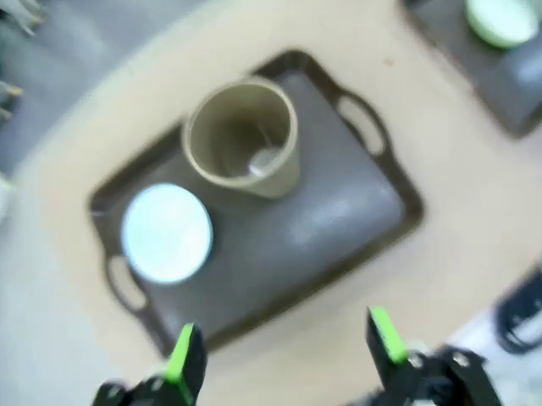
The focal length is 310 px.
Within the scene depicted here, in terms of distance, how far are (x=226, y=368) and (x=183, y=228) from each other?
7.55 inches

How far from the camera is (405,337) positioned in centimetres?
34.8

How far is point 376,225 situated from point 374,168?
6.9 cm

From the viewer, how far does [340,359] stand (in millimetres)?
354

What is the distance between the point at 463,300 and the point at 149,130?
0.482 meters

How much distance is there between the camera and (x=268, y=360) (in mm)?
360

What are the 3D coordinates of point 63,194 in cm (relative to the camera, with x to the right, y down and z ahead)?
(-30.8, -2.2, 39.3)

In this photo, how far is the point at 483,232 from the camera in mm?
346

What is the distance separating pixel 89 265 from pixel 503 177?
0.606m

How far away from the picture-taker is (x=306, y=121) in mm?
368

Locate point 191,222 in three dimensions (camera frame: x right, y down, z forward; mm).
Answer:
(-86, 15, 342)

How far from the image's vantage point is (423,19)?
0.362 metres

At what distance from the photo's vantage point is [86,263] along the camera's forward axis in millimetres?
384

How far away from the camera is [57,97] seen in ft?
4.304

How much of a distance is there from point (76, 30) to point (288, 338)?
1.870 metres

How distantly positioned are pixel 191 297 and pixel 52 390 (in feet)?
1.191

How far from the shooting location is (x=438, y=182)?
0.354 m

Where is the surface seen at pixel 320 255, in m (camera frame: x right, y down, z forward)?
(0.062, 0.054, 0.352)
